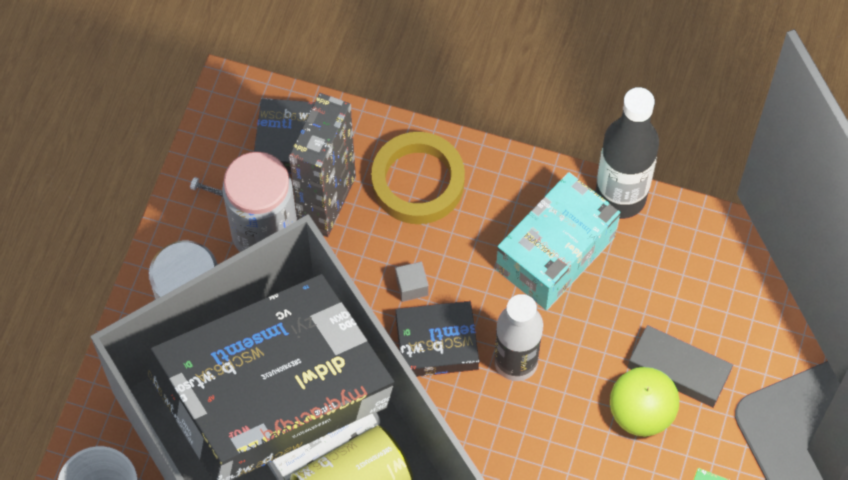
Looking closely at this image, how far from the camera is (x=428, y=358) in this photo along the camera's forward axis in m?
2.329

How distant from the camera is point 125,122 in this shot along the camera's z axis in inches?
134.78

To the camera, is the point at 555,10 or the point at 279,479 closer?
the point at 279,479

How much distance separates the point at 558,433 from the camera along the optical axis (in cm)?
232.3

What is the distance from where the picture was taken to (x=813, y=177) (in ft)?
6.718

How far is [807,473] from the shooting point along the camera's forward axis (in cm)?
229.3

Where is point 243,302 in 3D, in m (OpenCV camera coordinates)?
(-0.197, 0.068, 2.324)

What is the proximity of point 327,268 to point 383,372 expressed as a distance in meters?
0.157

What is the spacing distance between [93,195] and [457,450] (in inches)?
54.39

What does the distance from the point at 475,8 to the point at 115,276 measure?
74.0cm

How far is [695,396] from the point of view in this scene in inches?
91.67

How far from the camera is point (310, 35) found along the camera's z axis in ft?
11.443

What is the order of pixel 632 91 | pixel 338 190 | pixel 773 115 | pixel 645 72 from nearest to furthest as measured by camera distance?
pixel 773 115
pixel 632 91
pixel 338 190
pixel 645 72

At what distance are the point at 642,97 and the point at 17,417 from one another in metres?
1.366

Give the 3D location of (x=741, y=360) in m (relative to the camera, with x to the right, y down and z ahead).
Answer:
(0.351, 0.133, 2.357)

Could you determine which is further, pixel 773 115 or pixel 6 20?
pixel 6 20

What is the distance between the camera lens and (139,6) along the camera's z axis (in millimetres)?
3511
